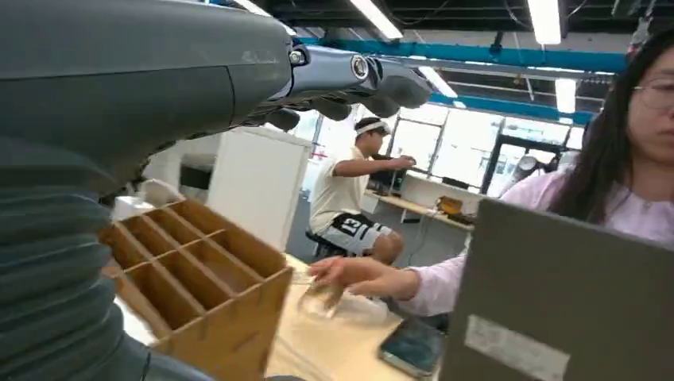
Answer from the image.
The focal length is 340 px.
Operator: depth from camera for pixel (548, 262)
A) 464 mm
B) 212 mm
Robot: B) 212 mm
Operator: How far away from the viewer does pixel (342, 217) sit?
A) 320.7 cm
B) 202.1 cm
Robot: B) 202.1 cm
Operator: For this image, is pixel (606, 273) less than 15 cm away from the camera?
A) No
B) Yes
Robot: A) No
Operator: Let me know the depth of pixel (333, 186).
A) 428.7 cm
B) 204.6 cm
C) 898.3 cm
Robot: B) 204.6 cm
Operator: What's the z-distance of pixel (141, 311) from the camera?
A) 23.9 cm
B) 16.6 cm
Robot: A) 23.9 cm
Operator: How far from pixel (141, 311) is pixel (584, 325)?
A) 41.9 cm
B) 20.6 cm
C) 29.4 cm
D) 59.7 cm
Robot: C) 29.4 cm
